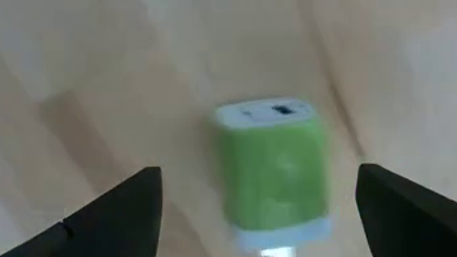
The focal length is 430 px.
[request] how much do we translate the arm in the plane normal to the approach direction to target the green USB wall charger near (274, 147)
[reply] right: 0.0 in, then up: 0.3 in
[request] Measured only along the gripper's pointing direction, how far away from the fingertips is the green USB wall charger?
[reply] 0.4 in
